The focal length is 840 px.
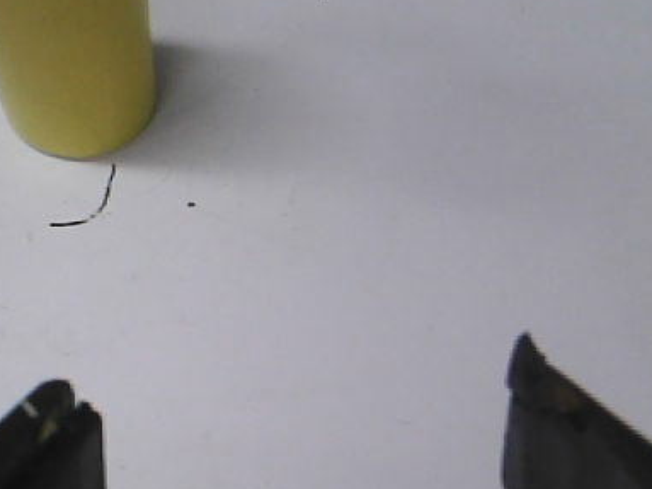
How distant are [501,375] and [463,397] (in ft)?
0.058

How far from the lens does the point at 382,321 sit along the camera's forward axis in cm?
32.8

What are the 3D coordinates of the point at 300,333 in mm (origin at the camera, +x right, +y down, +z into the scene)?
(-10, 34, 322)

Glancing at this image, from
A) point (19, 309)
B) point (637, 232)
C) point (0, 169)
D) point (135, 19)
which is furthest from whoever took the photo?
point (637, 232)

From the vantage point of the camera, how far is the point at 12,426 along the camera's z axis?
0.313 ft

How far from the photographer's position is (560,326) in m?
0.337

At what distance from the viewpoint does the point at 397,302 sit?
332mm

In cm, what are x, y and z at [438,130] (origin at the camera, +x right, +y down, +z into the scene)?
(4.9, -5.0, 36.8)

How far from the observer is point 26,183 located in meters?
0.332

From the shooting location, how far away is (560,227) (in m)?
0.355

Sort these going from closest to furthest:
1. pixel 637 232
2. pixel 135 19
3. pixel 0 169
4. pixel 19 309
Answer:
pixel 135 19 < pixel 19 309 < pixel 0 169 < pixel 637 232

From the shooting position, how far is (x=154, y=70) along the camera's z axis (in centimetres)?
33.5

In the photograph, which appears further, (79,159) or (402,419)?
(79,159)

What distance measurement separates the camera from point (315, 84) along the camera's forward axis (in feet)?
1.213

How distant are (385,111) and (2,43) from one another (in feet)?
0.544

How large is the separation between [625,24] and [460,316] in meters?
0.175

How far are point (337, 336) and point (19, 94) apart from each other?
0.148m

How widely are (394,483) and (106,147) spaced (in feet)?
0.561

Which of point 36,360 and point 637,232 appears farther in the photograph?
point 637,232

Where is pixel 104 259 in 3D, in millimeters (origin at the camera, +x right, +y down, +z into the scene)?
(-86, 6, 324)

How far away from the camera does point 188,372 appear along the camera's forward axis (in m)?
0.310

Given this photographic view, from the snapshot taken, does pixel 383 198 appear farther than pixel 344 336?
Yes
